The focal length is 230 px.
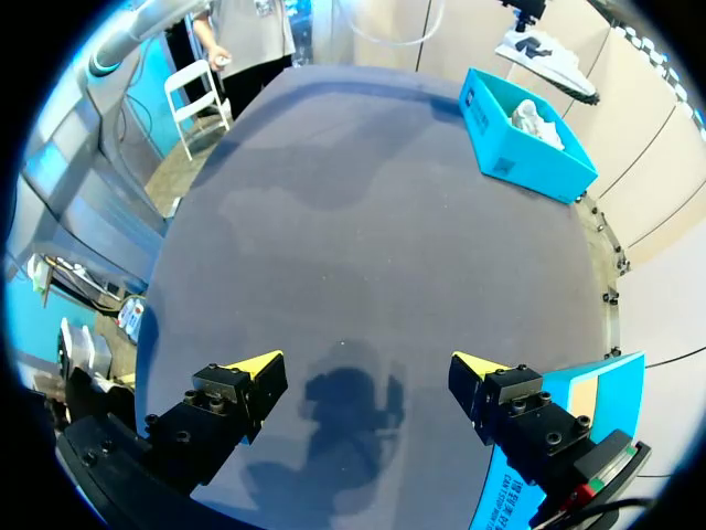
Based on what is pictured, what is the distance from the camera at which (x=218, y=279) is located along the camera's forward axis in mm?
318

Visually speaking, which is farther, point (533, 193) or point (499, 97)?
point (499, 97)

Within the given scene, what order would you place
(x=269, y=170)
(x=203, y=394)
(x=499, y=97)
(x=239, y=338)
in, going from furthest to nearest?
(x=499, y=97) > (x=269, y=170) > (x=239, y=338) > (x=203, y=394)

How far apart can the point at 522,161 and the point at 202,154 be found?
7.336 ft

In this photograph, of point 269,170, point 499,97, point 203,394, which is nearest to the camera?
point 203,394

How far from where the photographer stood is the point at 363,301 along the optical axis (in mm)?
320

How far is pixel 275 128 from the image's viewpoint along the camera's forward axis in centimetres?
45.5

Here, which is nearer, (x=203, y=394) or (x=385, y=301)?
(x=203, y=394)

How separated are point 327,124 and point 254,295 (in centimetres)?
41.7

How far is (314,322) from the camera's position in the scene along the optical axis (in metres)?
0.306

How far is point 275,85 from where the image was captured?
561mm

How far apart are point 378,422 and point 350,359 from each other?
97 mm

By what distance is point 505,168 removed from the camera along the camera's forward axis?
399mm

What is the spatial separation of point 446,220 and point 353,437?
1.205ft

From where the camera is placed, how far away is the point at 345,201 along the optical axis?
380 millimetres

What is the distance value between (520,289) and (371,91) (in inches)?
25.84

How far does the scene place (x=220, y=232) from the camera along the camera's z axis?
347 mm

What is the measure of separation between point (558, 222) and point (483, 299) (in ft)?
1.069

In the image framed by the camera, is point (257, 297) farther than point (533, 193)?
No

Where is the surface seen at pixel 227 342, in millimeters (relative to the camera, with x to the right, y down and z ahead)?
(-207, 104, 285)

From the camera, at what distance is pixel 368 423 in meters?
0.261

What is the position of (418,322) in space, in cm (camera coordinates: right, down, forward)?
(7.0, 7.1, 31.4)

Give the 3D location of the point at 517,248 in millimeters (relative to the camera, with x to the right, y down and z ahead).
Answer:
(278, -42, 369)
